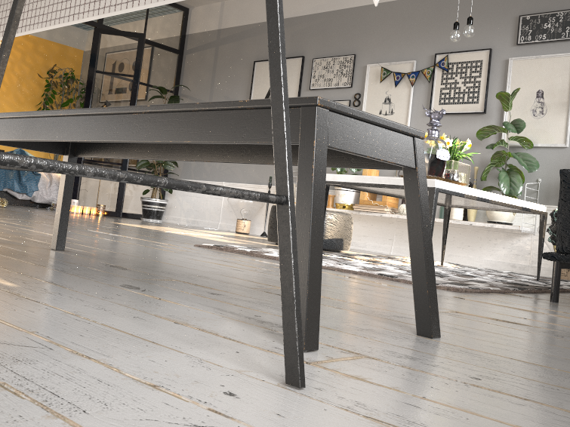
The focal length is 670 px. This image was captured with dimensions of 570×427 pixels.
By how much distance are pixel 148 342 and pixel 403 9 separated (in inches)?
249

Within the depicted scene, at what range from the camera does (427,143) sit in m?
3.48

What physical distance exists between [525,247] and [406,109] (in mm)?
1806

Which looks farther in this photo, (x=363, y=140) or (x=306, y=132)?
(x=363, y=140)

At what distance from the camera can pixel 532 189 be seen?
227 inches

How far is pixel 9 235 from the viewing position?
3099 mm

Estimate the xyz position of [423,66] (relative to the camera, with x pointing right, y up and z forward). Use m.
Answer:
(1.38, 1.47, 6.57)

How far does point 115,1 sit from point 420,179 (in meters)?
0.77

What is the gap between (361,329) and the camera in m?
1.49

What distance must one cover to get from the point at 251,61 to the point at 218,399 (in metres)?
7.74

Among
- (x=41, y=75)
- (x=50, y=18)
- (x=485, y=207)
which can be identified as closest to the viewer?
(x=50, y=18)

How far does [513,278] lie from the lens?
4.32 m

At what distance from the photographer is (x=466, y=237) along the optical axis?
20.1 feet

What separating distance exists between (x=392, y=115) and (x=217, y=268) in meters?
4.51

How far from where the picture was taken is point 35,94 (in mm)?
10408

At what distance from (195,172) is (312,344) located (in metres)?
7.74

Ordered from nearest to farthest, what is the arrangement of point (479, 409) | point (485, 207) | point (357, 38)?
point (479, 409), point (485, 207), point (357, 38)

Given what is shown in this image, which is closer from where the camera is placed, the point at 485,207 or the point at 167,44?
the point at 485,207

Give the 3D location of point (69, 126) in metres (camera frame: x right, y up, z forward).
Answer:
(-0.60, 0.24, 1.83)

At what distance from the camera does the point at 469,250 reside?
610 cm

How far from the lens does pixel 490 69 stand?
20.0 ft

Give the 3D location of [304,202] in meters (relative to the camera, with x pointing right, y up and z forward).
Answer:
(0.04, 0.02, 1.21)
